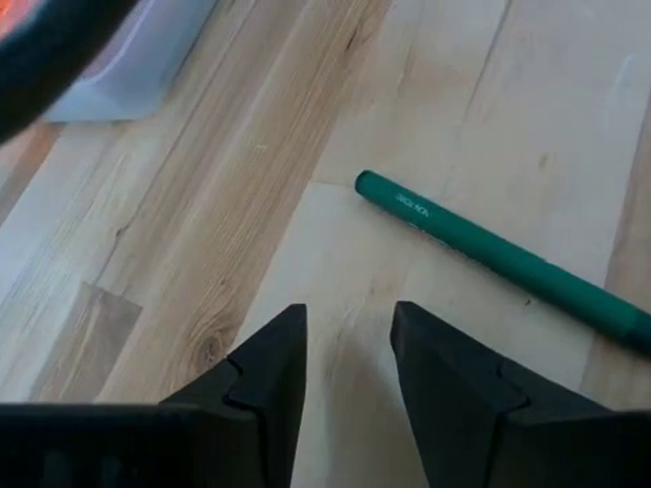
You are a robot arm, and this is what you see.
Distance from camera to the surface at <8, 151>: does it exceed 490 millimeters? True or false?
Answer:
False.
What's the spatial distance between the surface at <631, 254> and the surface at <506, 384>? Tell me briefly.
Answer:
The real-world distance between the surface at <631, 254> and the surface at <506, 384> is approximately 4.6 centimeters.
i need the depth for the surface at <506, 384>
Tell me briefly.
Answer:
In camera coordinates, the surface at <506, 384> has a depth of 6.6 centimeters.
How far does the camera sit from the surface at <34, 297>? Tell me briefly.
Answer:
The camera is separated from the surface at <34, 297> by 18.0 centimeters.
